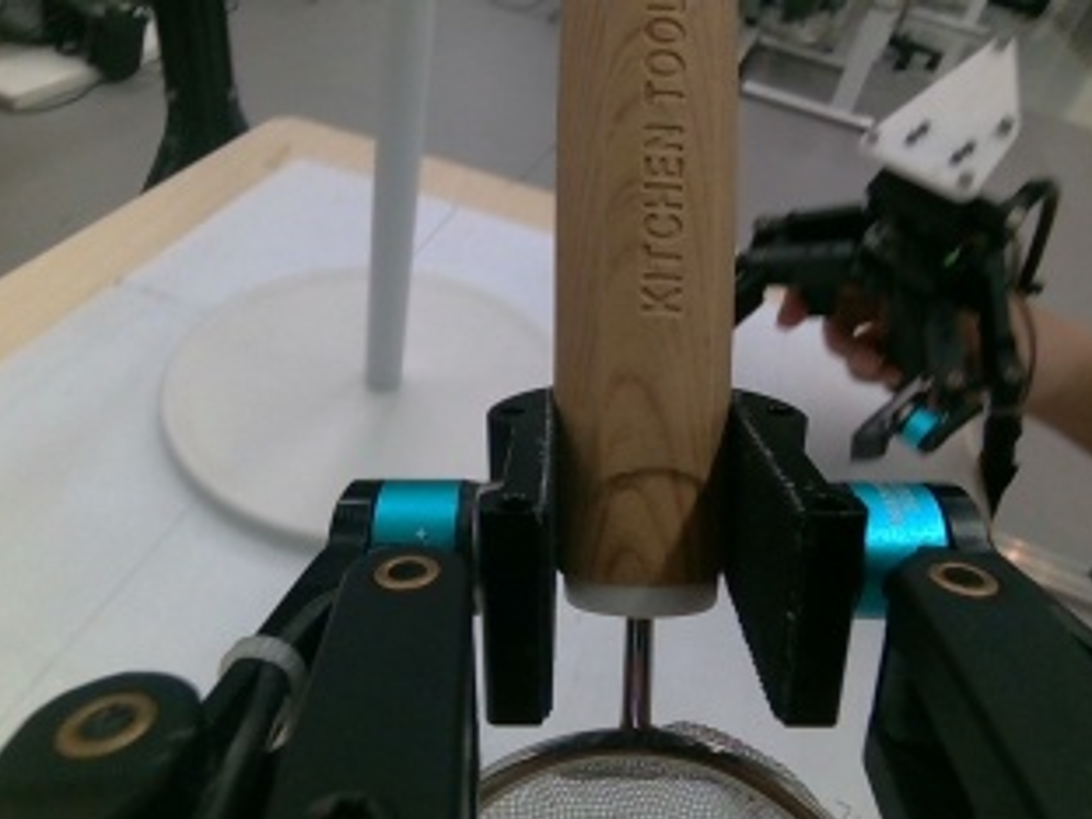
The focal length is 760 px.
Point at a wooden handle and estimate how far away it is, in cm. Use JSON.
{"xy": [645, 110], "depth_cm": 9.3}
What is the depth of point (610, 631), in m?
0.326
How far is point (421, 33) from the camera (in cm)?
27.0
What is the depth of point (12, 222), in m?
1.431
